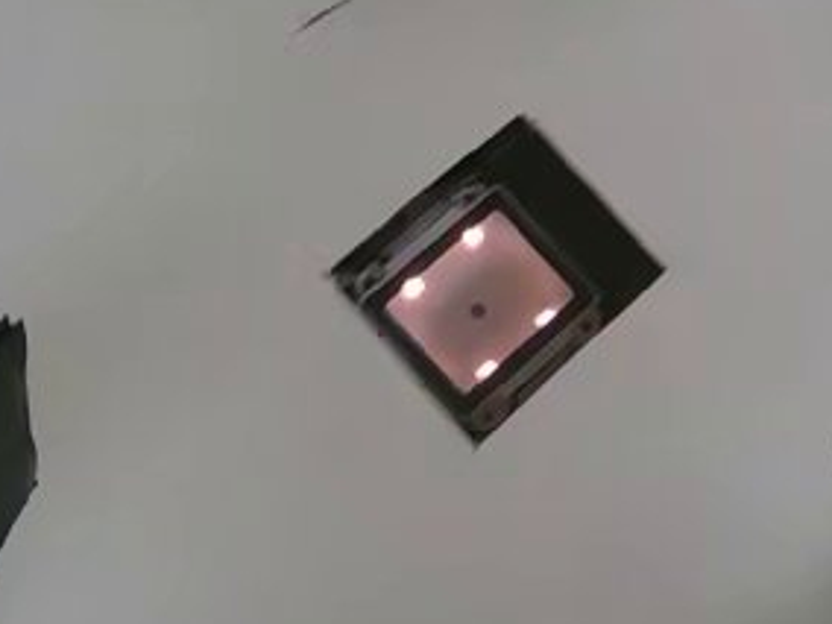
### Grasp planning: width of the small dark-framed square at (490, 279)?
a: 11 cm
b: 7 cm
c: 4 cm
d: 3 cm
b

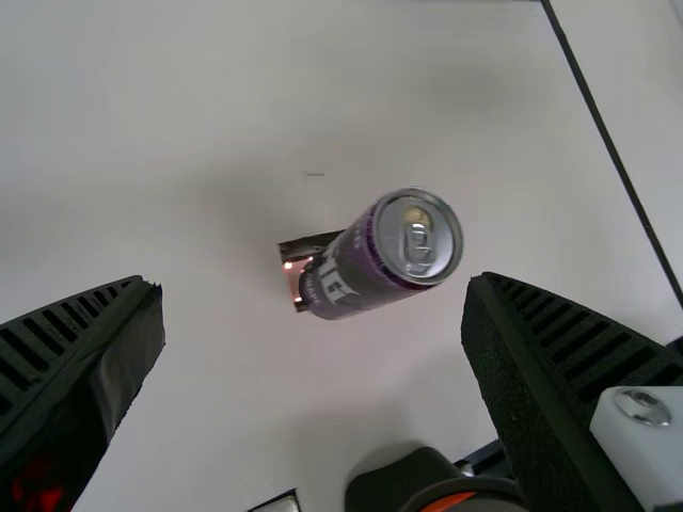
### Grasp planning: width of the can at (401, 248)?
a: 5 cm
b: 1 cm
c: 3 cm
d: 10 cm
a

